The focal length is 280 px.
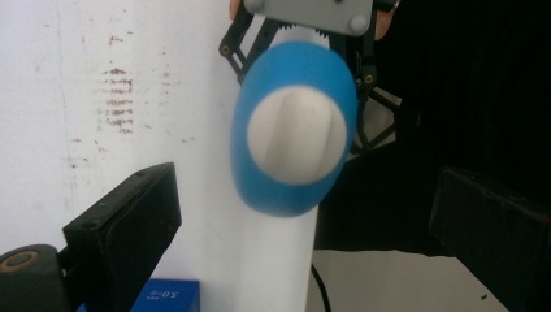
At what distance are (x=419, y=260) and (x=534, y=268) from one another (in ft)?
4.35

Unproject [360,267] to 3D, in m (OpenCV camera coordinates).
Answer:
(0.360, 0.463, 1.169)

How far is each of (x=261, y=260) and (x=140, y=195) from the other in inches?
11.89

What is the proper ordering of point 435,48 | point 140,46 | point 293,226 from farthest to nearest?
point 435,48
point 293,226
point 140,46

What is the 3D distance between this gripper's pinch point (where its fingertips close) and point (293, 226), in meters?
0.25

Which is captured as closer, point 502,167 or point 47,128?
point 47,128

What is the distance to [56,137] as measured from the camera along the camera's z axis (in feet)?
1.02

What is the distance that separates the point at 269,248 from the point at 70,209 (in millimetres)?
240

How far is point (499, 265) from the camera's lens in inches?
2.78

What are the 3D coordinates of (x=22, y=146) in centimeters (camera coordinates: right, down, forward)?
(-28.0, -1.1, 31.0)

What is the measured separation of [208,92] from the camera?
31.1cm

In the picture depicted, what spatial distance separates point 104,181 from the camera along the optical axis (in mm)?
323

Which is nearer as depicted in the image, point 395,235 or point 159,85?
point 159,85

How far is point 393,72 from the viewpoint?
419mm

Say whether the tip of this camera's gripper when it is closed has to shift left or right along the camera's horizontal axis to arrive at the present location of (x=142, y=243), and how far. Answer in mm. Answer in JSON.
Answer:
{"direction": "left", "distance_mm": 46}

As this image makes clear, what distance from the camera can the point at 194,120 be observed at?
31.5 cm

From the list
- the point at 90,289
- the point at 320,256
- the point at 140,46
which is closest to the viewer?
the point at 90,289

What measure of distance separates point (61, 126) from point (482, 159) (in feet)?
1.68

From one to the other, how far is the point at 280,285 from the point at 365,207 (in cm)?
16.5

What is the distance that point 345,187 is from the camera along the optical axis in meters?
0.42

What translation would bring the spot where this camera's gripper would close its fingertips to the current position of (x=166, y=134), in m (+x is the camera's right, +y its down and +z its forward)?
(-0.132, -0.031, 0.204)

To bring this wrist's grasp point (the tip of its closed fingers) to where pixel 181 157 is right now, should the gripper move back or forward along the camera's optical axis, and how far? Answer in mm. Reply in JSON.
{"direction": "forward", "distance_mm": 210}

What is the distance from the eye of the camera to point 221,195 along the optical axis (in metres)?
0.33

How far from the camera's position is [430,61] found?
1.293 feet

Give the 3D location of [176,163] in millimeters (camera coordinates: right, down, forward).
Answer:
(-113, 8, 323)

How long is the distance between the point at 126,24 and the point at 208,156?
0.16m
